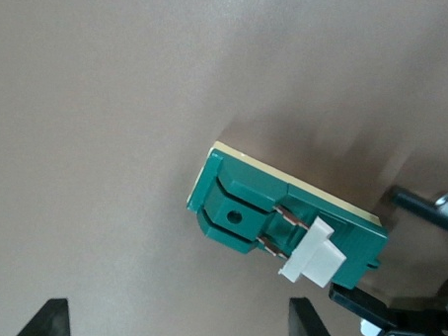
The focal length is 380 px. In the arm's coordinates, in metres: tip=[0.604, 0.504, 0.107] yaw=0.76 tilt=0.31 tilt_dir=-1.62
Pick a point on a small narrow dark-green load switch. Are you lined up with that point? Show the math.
Small narrow dark-green load switch: at (250, 205)
Spot straight below the gripper: (208, 237)
Error right in the image ≈ 0.024 m
Error up in the image ≈ 0.021 m
Image right, in the arm's axes = (cos(yaw), sin(yaw)) = (cos(0.76), sin(0.76)) = (0.725, 0.689)
Image up, in the arm's axes = (-sin(yaw), cos(yaw)) = (-0.689, 0.725)
Move = error right × image right + error up × image up = 0.024 × (0.725, 0.689) + 0.021 × (-0.689, 0.725) = (0.003, 0.032) m
Target = tip + move = (0.604, 0.504) + (0.003, 0.032) = (0.607, 0.536) m
Distance to move = √(0.003² + 0.032²) = 0.032 m
Lined up (within 0.02 m)? 0.032 ≥ 0.02, so no
